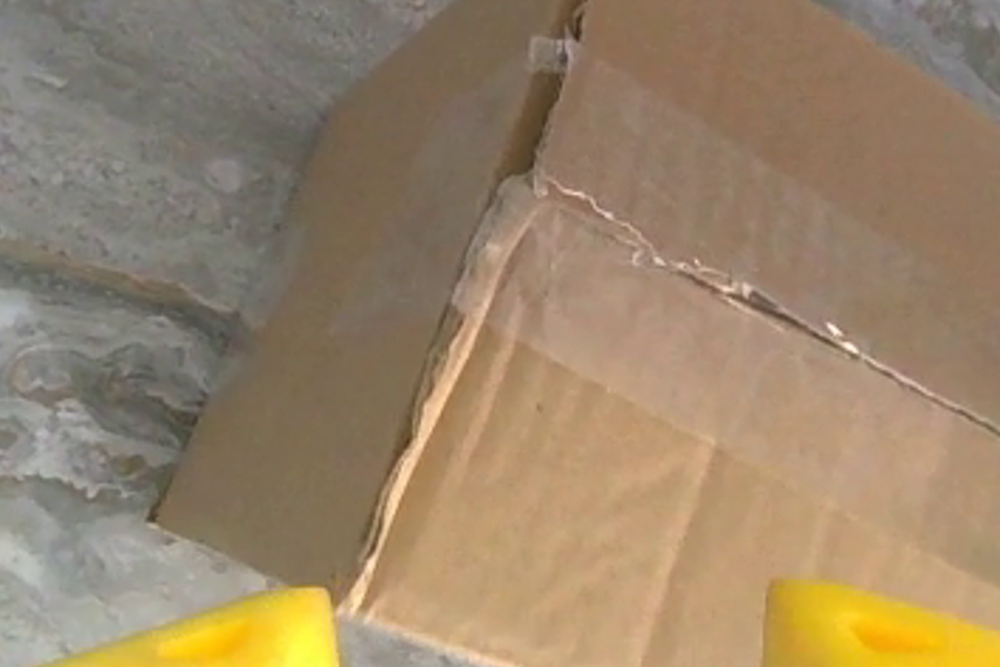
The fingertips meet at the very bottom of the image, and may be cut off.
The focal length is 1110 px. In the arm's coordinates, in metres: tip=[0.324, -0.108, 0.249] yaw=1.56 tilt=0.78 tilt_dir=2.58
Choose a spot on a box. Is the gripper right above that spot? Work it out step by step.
Box: at (679, 306)
Where the gripper would land: (234, 536)
Offset right in the picture ≈ 0.055 m
Offset up in the picture ≈ 0.038 m
Picture right, in the arm's axes = (cos(yaw), sin(yaw)) = (cos(1.56), sin(1.56)) = (0.011, 1.000)
Picture up, in the arm's axes = (-sin(yaw), cos(yaw)) = (-1.000, 0.011)
Move = offset right × picture right + offset up × picture up = 0.055 × (0.011, 1.000) + 0.038 × (-1.000, 0.011) = (-0.037, 0.055) m
New position = tip + move = (0.324, -0.108) + (-0.037, 0.055) = (0.287, -0.053) m
Distance to move = √((-0.037)² + 0.055²) = 0.066 m
Lined up (within 0.02 m)? 0.066 ≥ 0.02, so no
